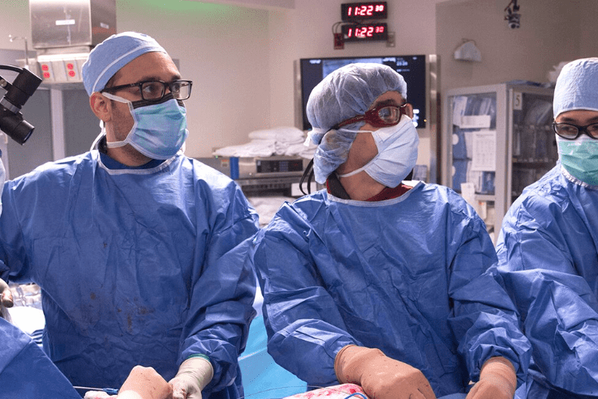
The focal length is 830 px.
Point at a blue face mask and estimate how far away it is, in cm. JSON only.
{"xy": [155, 128], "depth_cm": 149.3}
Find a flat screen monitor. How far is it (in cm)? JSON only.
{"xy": [393, 61], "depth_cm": 406.0}
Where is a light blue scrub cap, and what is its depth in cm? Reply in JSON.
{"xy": [343, 107], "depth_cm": 139.7}
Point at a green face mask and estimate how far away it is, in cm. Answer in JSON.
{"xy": [591, 157], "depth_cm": 153.8}
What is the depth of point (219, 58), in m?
4.46
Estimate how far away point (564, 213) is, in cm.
152.7
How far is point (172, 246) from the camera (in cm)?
146.5
